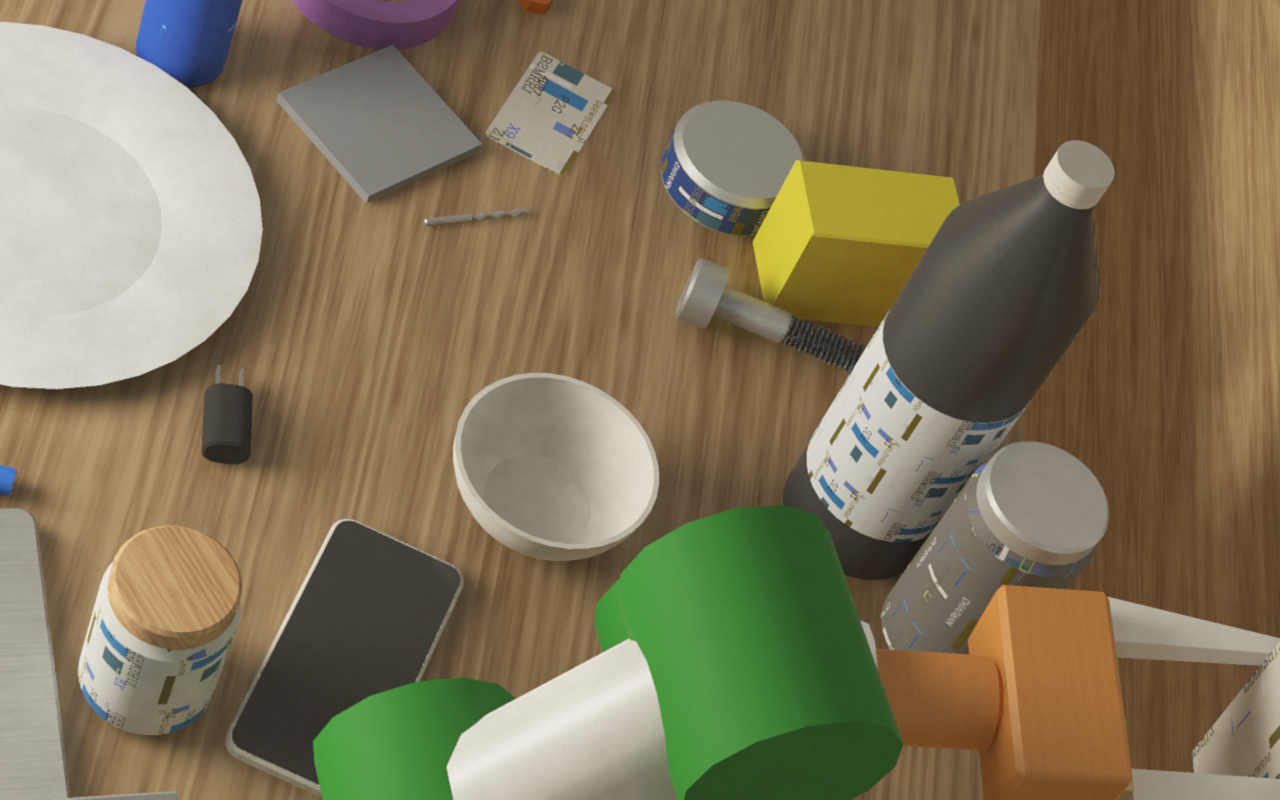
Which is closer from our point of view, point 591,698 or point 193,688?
point 591,698

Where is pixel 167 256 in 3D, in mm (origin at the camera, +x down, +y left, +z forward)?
(-79, 261, 1494)

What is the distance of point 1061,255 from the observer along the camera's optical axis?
132.3 cm

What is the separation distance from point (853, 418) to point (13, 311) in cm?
45.2

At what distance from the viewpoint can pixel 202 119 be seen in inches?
61.01

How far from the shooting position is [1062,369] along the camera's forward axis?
2.078 metres

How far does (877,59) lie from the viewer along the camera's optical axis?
5.817 feet

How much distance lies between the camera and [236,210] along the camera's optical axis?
151.9 centimetres

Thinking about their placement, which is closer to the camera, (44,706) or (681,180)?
(44,706)

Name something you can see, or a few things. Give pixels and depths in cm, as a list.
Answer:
- can (728, 165): 162.5 cm

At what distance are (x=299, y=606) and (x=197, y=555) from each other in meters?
0.116

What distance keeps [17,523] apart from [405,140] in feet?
1.196

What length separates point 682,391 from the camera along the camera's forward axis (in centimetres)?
155.7

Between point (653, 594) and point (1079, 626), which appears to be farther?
point (1079, 626)

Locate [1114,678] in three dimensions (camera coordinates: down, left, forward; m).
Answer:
(0.132, -0.225, 1.284)

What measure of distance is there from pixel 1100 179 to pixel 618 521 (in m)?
0.332

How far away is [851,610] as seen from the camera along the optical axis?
3.594ft

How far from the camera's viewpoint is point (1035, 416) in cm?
211.0
